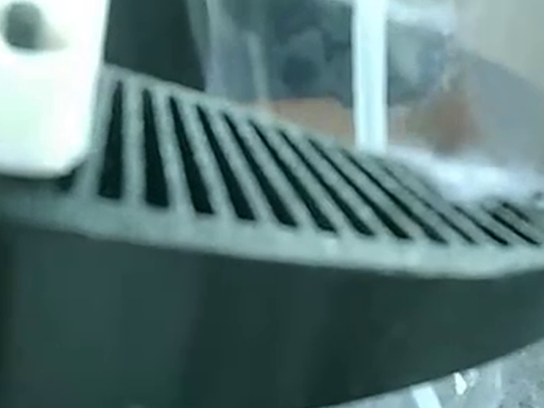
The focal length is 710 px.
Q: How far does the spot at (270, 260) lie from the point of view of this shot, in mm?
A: roughly 48 mm
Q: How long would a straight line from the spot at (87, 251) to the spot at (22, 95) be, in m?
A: roughly 0.010 m
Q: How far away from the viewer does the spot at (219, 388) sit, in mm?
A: roughly 52 mm
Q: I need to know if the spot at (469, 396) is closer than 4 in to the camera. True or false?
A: false
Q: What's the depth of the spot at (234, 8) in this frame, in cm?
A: roughly 10.2 cm
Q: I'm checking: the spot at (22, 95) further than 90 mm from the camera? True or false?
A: false
